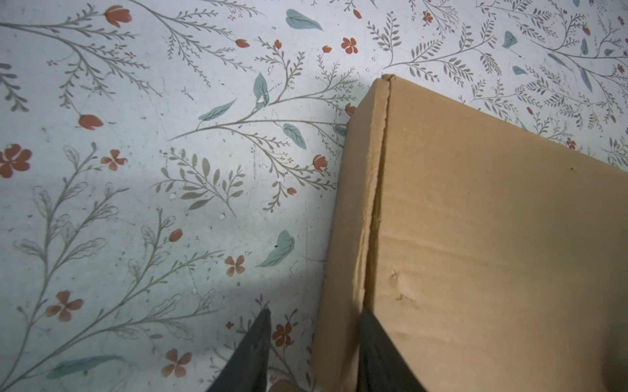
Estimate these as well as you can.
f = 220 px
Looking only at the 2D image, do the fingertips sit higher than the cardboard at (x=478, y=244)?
no

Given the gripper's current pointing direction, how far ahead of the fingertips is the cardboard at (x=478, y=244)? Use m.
0.035

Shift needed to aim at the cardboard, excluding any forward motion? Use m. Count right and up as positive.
(0.091, 0.012)

